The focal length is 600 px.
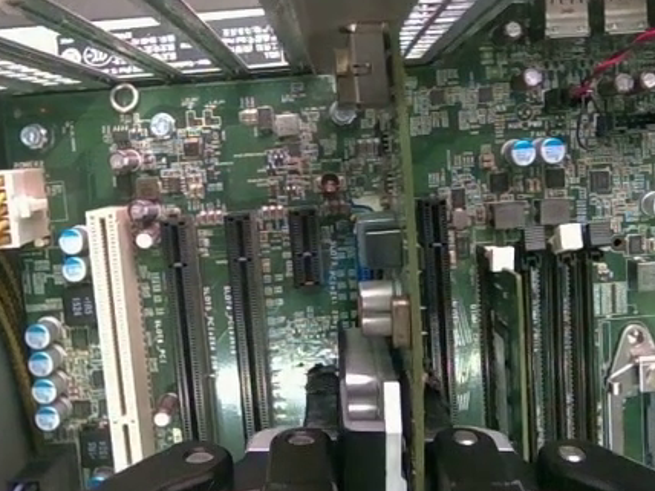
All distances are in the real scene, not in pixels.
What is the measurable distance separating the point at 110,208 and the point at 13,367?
0.065 meters

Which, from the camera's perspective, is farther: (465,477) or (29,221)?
(29,221)

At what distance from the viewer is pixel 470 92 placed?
192 millimetres

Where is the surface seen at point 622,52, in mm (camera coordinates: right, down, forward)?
(82, -54, 162)

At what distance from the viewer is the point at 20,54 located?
5.24 inches

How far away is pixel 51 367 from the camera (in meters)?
0.198

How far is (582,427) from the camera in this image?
20.6cm

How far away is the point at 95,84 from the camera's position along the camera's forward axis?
18.5 centimetres

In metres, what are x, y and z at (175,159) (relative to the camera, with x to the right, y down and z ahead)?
(-0.049, -0.028, 0.195)

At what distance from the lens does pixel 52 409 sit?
0.656 ft

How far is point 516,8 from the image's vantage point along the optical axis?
0.583ft

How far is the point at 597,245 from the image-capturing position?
18.0cm

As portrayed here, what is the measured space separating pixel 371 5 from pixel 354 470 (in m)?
0.088

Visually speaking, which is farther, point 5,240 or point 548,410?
point 548,410

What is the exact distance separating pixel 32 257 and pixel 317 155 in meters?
0.099

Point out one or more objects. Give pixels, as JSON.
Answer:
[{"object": "gpu", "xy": [406, 289]}]

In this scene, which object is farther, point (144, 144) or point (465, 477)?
point (144, 144)

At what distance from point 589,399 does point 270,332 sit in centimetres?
11.0
